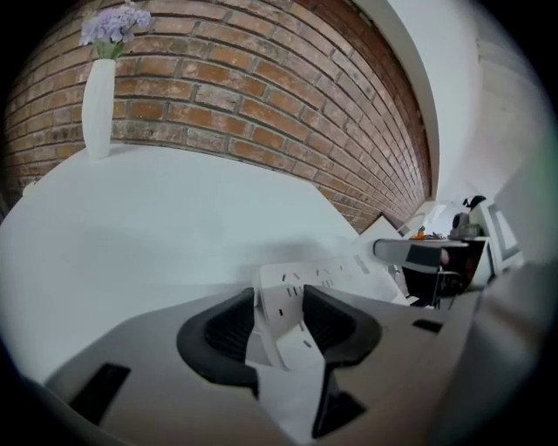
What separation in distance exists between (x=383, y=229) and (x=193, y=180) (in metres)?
0.328

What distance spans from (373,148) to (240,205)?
70.3 cm

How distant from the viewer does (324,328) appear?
0.068 m

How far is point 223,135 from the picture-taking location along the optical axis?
1.058ft

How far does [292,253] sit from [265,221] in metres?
0.073

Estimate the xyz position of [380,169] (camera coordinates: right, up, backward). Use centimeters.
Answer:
(60.9, 32.7, -64.9)

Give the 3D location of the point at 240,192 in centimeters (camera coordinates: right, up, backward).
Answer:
(-8.4, 6.7, -26.9)

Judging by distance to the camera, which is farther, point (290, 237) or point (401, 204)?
point (401, 204)

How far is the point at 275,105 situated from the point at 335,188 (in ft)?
1.549

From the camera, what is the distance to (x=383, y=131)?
1.534 feet

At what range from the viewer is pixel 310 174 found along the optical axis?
527 millimetres

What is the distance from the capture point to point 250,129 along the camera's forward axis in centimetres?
33.6

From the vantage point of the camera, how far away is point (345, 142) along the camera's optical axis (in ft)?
1.519

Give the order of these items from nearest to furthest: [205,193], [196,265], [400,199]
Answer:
1. [196,265]
2. [205,193]
3. [400,199]

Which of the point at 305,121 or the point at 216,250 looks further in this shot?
the point at 305,121

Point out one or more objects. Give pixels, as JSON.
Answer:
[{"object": "power strip", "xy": [285, 306]}]

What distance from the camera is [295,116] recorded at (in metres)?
0.344

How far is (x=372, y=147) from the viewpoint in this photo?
1.710 ft
